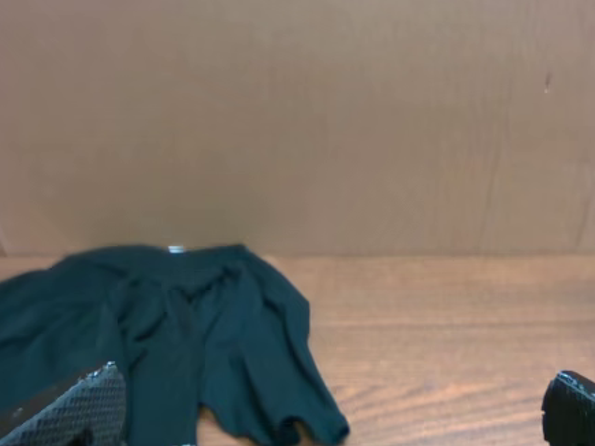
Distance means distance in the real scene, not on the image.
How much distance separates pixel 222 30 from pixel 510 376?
1.518ft

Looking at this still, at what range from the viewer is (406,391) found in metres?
0.39

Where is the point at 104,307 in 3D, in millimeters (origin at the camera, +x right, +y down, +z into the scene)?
(-201, 88, 482)

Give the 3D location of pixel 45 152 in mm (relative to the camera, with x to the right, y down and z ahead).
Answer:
(-307, -86, 573)

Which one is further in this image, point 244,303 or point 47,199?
point 47,199

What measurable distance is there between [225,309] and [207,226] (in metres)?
0.16

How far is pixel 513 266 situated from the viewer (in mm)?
584

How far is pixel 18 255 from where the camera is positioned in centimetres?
64.7

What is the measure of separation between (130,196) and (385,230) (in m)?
0.34

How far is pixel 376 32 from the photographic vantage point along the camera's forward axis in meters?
0.49

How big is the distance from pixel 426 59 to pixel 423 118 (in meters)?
0.07

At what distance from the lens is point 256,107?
1.753 feet

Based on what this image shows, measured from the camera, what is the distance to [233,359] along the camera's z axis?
0.42 metres

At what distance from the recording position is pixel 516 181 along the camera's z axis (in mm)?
566

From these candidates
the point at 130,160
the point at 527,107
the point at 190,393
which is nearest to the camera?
the point at 190,393

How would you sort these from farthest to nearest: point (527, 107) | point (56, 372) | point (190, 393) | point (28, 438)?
point (527, 107), point (56, 372), point (190, 393), point (28, 438)

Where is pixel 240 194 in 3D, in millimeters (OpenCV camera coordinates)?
(-74, -36, 592)

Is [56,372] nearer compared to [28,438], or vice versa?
[28,438]

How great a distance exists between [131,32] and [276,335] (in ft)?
1.18

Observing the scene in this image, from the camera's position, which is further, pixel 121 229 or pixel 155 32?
pixel 121 229

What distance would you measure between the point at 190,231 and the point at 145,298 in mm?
139

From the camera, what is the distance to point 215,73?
0.52m

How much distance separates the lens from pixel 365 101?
52.6cm
